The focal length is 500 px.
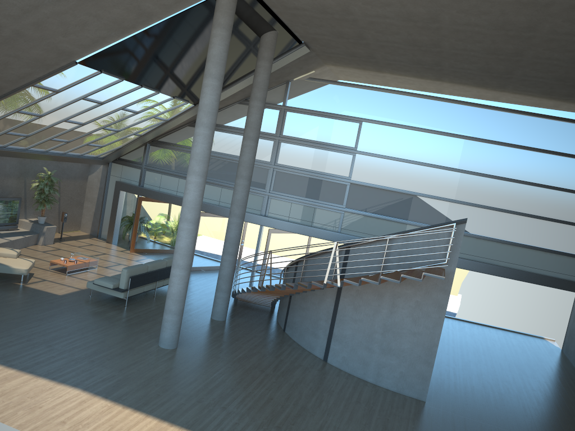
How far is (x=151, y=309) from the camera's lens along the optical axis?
11.9m

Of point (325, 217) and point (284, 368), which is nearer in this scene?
point (284, 368)

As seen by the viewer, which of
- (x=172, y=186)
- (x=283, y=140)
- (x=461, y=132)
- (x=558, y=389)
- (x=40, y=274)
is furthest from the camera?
(x=172, y=186)

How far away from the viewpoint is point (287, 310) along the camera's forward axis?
39.8 feet

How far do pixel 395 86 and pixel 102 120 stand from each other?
29.7 ft

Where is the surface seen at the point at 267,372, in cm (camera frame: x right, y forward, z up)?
(-38, 959, -303)

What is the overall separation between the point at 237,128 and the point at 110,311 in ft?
23.9

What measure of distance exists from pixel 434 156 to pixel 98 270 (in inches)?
405

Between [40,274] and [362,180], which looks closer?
[40,274]

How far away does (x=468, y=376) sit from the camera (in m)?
11.4

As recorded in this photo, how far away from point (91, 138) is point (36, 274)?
14.9 feet

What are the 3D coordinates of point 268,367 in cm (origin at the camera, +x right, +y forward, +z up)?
(-37, 986, -301)

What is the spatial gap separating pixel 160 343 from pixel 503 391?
24.5ft

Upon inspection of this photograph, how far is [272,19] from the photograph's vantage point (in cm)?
1078

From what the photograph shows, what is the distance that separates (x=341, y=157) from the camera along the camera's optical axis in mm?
15069

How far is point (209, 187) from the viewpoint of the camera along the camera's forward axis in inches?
649

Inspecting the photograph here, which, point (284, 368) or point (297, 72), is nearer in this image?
point (284, 368)

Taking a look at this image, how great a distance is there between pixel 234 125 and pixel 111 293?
687 cm

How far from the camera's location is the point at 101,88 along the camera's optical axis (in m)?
11.8

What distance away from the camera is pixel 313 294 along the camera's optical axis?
11166 millimetres

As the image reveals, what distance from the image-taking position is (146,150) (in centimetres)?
1749

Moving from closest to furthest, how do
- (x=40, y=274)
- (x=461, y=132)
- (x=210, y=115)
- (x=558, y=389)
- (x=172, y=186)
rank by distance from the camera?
(x=210, y=115) → (x=558, y=389) → (x=40, y=274) → (x=461, y=132) → (x=172, y=186)

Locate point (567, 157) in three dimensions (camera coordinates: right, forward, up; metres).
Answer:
(7.91, 14.08, 1.64)
